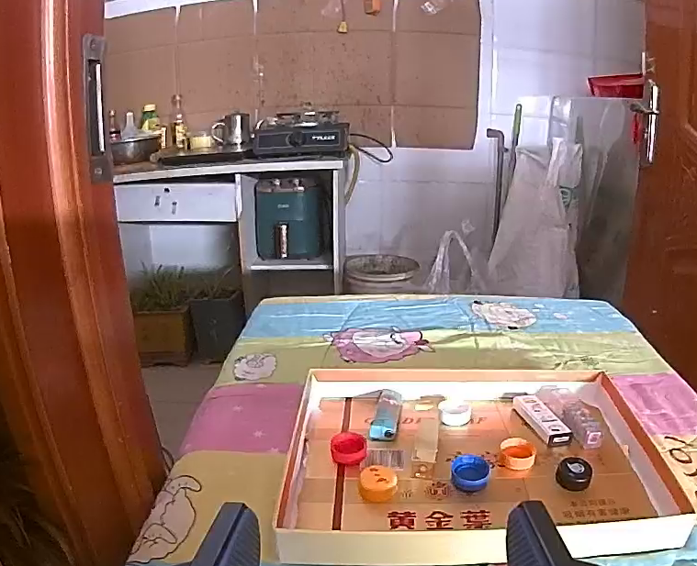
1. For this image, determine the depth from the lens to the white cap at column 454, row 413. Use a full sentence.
The camera sees the white cap at column 454, row 413 at a depth of 50.2 cm.
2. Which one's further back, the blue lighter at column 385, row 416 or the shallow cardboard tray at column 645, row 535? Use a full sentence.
Of the blue lighter at column 385, row 416 and the shallow cardboard tray at column 645, row 535, the one sitting further away is the blue lighter.
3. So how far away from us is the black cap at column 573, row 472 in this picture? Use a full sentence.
Relative to the camera, the black cap at column 573, row 472 sits at a depth of 40.1 cm.
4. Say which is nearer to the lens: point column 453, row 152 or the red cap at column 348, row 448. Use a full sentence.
The nearer to the camera, of point column 453, row 152 and the red cap at column 348, row 448, is the red cap at column 348, row 448.
